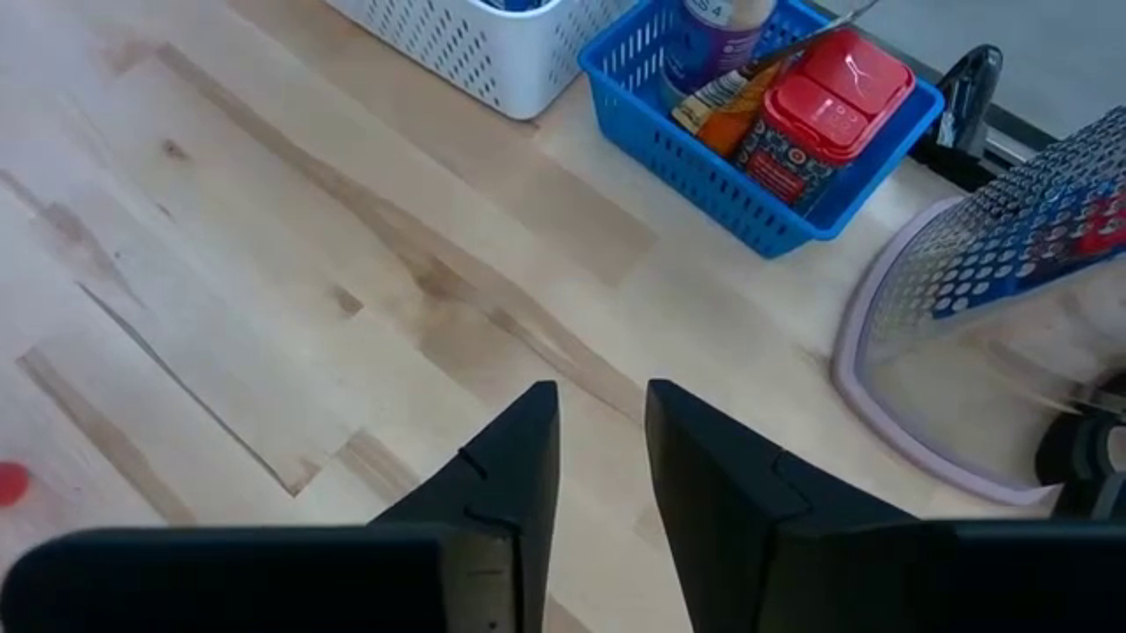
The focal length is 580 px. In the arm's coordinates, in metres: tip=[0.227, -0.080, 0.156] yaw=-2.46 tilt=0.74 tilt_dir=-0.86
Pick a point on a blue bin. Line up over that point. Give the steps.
Blue bin: pixel (739, 167)
Where the gripper would land: (592, 487)
Offset right in the picture ≈ 0.073 m
Offset up in the picture ≈ 0.148 m
Picture right, in the arm's axes = (cos(yaw), sin(yaw)) = (cos(-2.46), sin(-2.46)) = (-0.777, -0.630)
Picture up, in the arm's axes = (-sin(yaw), cos(yaw)) = (0.630, -0.777)
Move = offset right * picture right + offset up * picture up = 0.073 * (-0.777, -0.630) + 0.148 * (0.630, -0.777) = (0.037, -0.161) m
Goal = tip + move = (0.227, -0.080) + (0.037, -0.161) = (0.264, -0.241) m
Distance to move = sqrt(0.037^2 + (-0.161)^2) = 0.165 m
Lined up already (within 0.02 m)? 0.165 >= 0.02, so no
